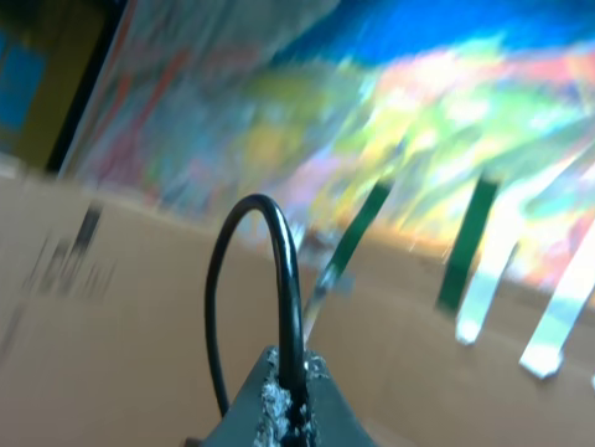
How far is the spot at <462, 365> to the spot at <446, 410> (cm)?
That's roughly 9.9 centimetres.
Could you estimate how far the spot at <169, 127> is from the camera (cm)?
About 166.6 centimetres from the camera.
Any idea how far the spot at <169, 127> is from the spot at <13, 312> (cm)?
I'd say 128.7 centimetres.
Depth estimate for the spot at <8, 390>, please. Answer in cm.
The camera is 51.6 centimetres from the spot at <8, 390>.
